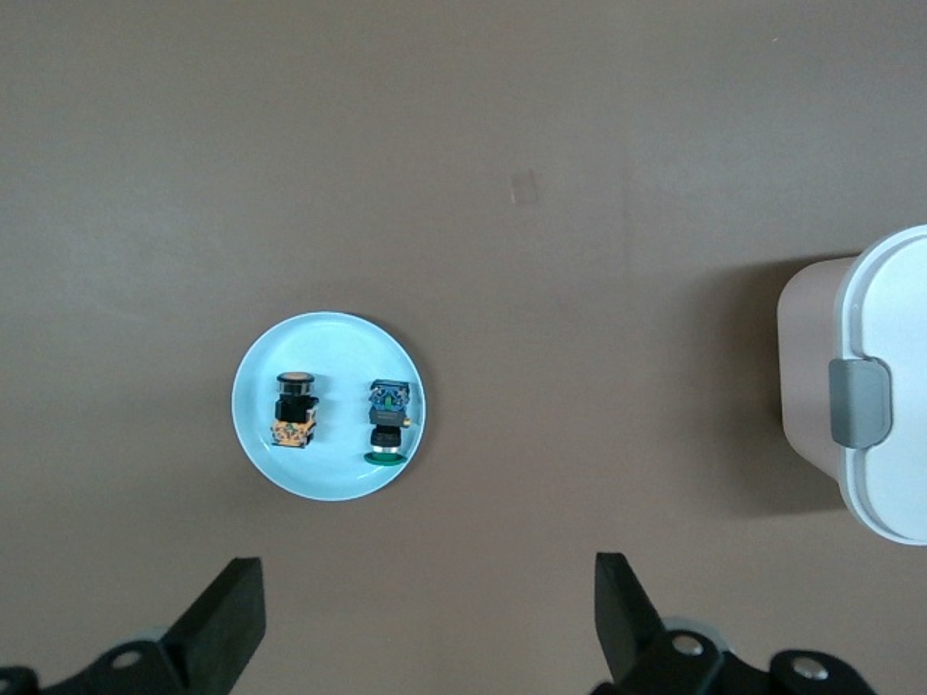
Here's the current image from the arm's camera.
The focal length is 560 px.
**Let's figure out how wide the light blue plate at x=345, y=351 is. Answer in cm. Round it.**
18 cm.

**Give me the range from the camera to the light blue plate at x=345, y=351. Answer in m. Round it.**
0.54 m.

